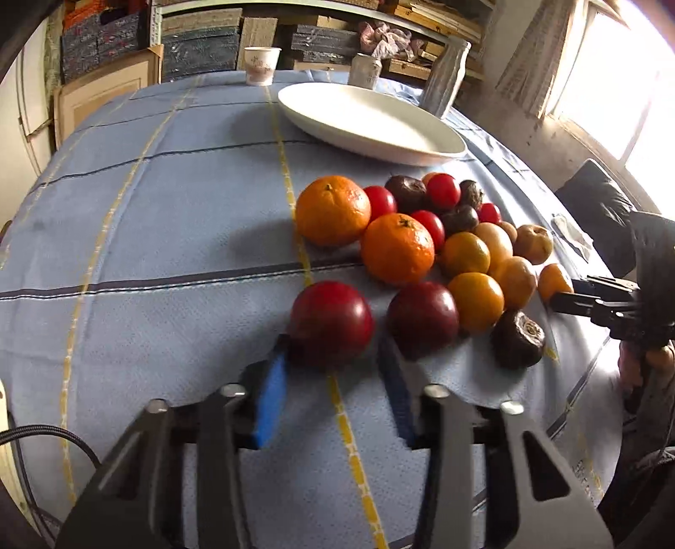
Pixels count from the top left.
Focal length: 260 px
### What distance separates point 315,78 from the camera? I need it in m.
It's roughly 0.473 m from the lens.

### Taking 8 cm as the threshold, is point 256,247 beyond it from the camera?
yep

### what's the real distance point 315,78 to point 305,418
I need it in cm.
They're about 64.4 cm apart.

